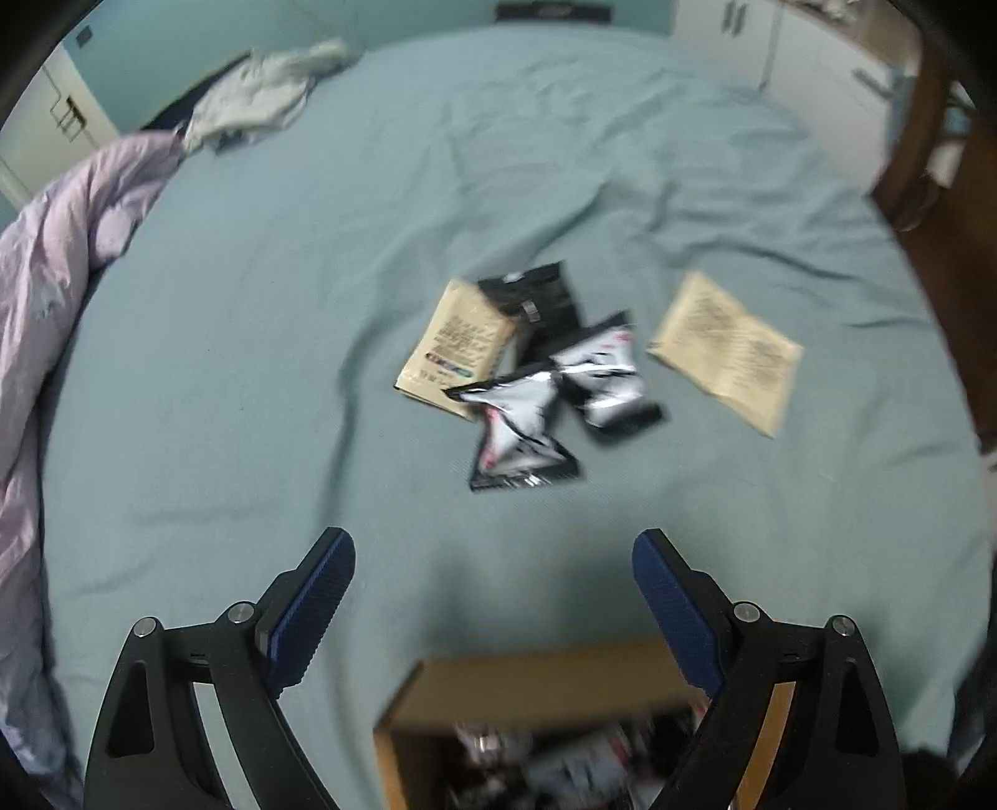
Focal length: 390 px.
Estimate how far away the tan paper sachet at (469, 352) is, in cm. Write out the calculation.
Actual size ≈ 4.5 cm
Endpoints: (425, 332), (496, 365)
Apparent size = sqrt((496 - 425)^2 + (365 - 332)^2) = 78 px
Depth = focal length * actual size / apparent size = 390 * 4.5 / 78 = 22.5 cm
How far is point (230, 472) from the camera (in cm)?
20.6
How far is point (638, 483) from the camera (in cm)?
19.4
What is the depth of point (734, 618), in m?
0.066
